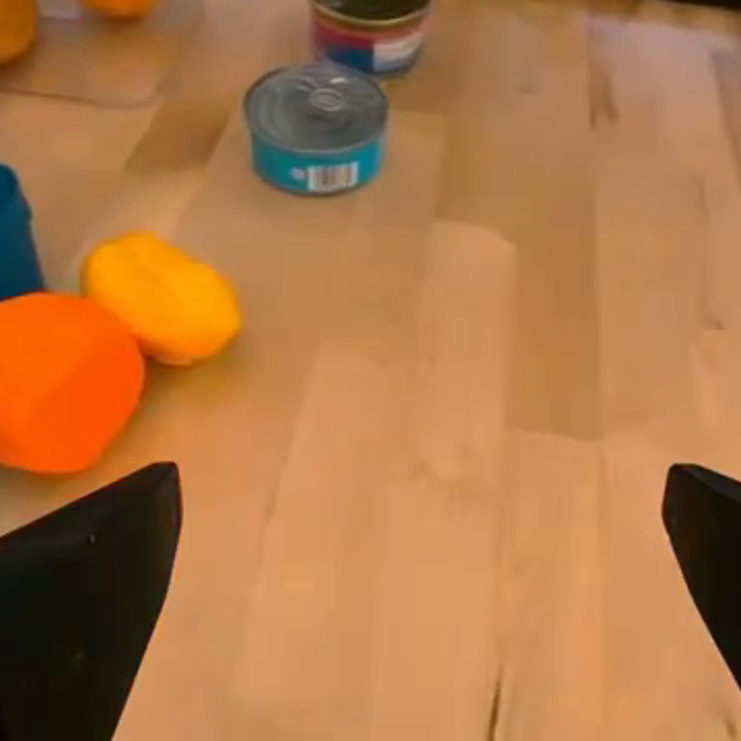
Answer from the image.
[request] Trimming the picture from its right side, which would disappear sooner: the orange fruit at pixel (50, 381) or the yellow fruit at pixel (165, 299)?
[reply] The yellow fruit
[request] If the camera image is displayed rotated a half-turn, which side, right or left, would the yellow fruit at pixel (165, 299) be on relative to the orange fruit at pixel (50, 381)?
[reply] Left
